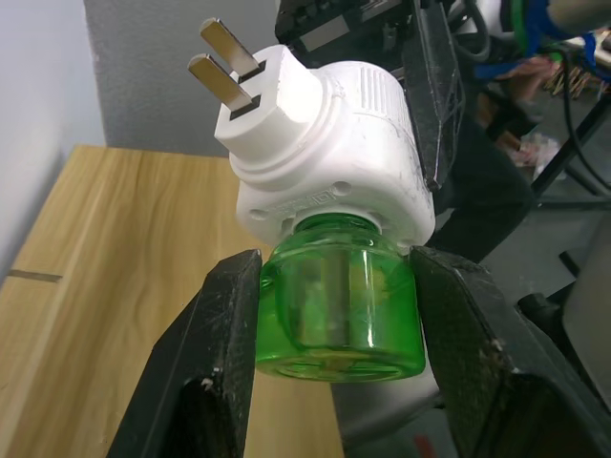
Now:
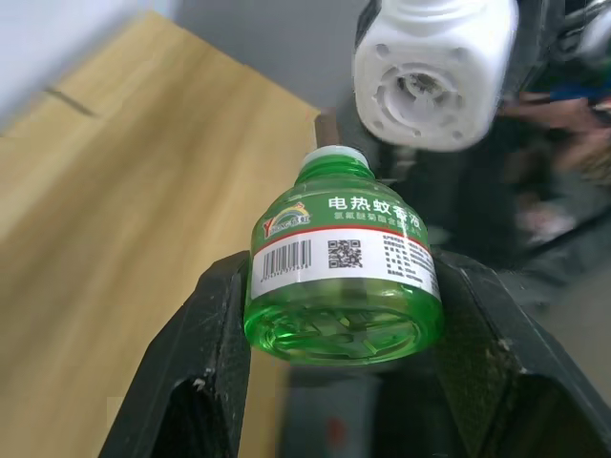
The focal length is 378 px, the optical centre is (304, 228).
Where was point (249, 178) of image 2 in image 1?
hidden
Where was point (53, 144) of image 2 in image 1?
[28, 326]
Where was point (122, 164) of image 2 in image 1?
[102, 314]
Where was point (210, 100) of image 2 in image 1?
[166, 206]
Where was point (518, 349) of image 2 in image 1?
on the gripper
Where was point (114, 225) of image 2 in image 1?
[114, 385]
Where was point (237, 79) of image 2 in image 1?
[184, 172]
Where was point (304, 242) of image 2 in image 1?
moved
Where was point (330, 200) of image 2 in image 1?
moved
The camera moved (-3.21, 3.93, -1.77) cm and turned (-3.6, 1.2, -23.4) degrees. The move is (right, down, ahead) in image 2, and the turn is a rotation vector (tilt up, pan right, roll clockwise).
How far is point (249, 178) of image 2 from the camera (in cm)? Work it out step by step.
In image 1: hidden, so can't triangulate
Estimated depth ≈ 43.7 cm
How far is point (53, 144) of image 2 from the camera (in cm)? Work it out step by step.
In image 1: (28, 326)
Lens distortion: small
With the camera's turn undone = (28, 326) rotated by (3.6, -1.2, 23.4) degrees = (5, 183)
Disparity in x = 5 − 53 = -48 px
Pixels from centre = 5 − 304 = -299 px
Depth = (focal length × move right − pixels from centre × move ahead) / disparity = (378 × (-3.21) − (-299) × (-1.77)) / (-48) = (-1213.38 − 529.23) / (-48) = -1742.61 / (-48) = 36.3 cm
